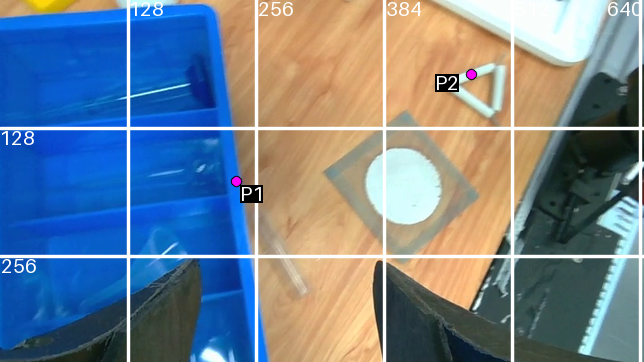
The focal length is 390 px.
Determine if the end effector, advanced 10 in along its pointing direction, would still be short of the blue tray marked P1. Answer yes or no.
No.
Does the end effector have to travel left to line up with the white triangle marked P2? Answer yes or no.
No.
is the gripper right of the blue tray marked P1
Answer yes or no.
Yes.
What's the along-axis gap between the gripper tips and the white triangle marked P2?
About 13.3 in.
